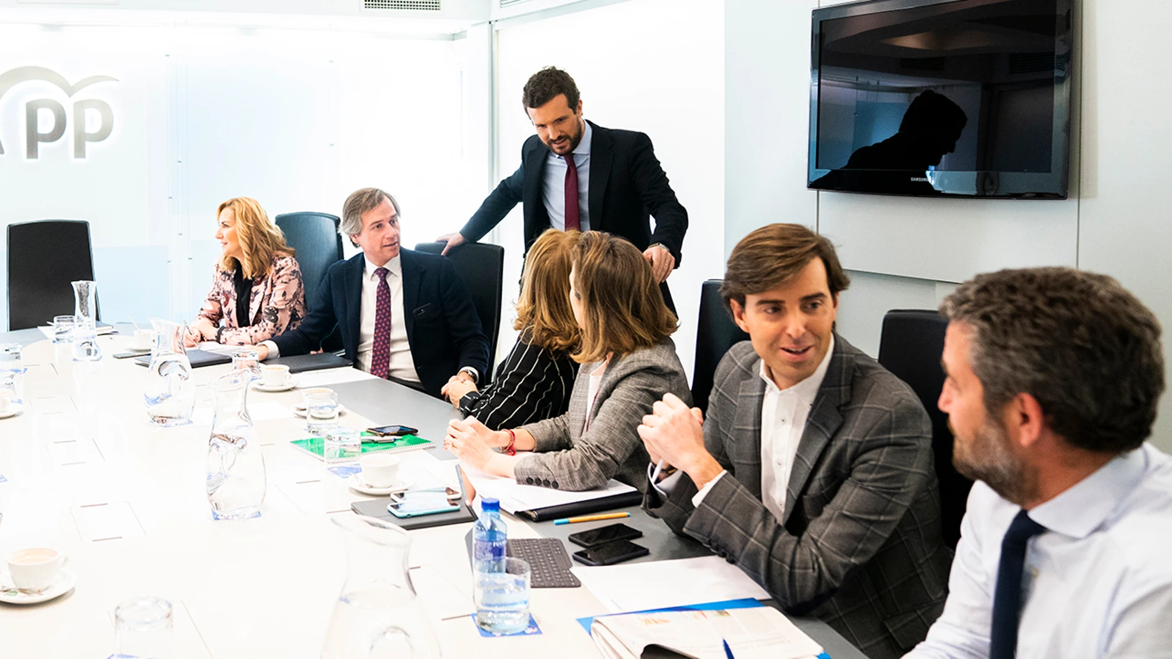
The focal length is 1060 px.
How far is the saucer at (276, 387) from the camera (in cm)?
322.7
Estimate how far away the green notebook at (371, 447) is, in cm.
253.9
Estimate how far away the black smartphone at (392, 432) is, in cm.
259.8
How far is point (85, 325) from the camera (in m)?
3.729
